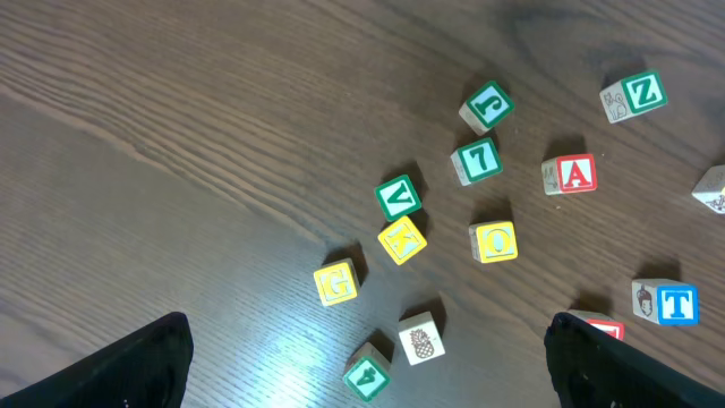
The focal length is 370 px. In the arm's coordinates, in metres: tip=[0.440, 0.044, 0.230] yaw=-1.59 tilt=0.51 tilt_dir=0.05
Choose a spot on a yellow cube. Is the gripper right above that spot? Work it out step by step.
Yellow cube: pixel (401, 238)
Where the gripper would land: (374, 255)
Offset right in the image ≈ 0.023 m
Offset up in the image ≈ 0.016 m
Image right, in the arm's axes = (cos(yaw), sin(yaw)) = (cos(-1.59), sin(-1.59)) = (-0.019, -1.000)
Image up, in the arm's axes = (-sin(yaw), cos(yaw)) = (1.000, -0.019)
Move = offset right × image right + offset up × image up = 0.023 × (-0.019, -1.000) + 0.016 × (1.000, -0.019) = (0.016, -0.023) m
Goal = tip + move = (0.440, 0.044) + (0.016, -0.023) = (0.456, 0.021) m
Distance to move = √(0.016² + (-0.023)²) = 0.028 m
Lined up (within 0.02 m)? 0.028 ≥ 0.02, so no
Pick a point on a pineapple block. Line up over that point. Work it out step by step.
Pineapple block: pixel (419, 334)
Where the gripper would land: (374, 255)
Offset right in the image ≈ 0.037 m
Offset up in the image ≈ -0.061 m
Image right, in the arm's axes = (cos(yaw), sin(yaw)) = (cos(-1.59), sin(-1.59)) = (-0.019, -1.000)
Image up, in the arm's axes = (-sin(yaw), cos(yaw)) = (1.000, -0.019)
Move = offset right × image right + offset up × image up = 0.037 × (-0.019, -1.000) + (-0.061) × (1.000, -0.019) = (-0.062, -0.036) m
Goal = tip + move = (0.440, 0.044) + (-0.062, -0.036) = (0.378, 0.008) m
Distance to move = √((-0.062)² + (-0.036)²) = 0.072 m
Lined up before the move (within 0.02 m)? 0.072 ≥ 0.02, so no
